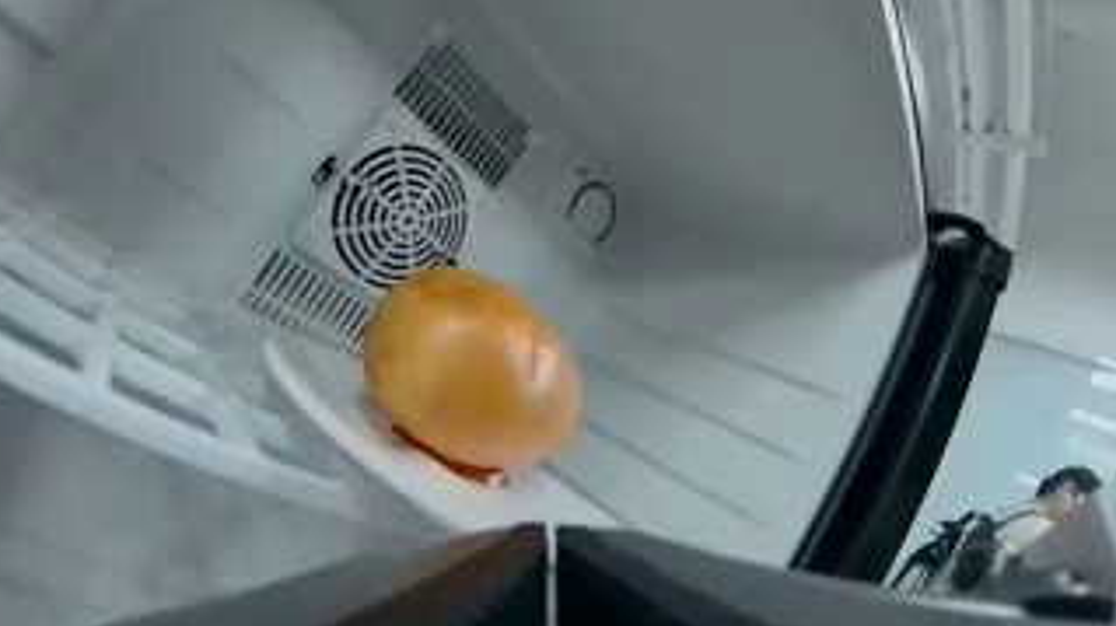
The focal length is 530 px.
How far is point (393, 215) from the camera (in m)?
0.281
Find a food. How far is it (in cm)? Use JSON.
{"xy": [470, 372], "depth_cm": 15.2}
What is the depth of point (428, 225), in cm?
29.7
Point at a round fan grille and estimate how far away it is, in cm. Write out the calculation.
Position in the image: (400, 204)
Opposite edges: (334, 238), (460, 186)
Apparent size = sqrt((460 - 334)^2 + (238 - 186)^2) = 136 px
Physical size: about 7.8 cm
Distance from the camera = focal length * physical size / apparent size = 530 * 7.8 / 136 = 30.4 cm
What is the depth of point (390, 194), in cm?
27.8
